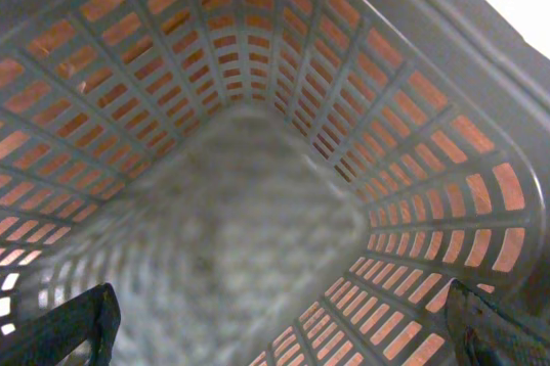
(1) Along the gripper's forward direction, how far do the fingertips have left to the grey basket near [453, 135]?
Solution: 116 millimetres
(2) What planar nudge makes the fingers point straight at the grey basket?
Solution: right 99 millimetres; up 12 millimetres
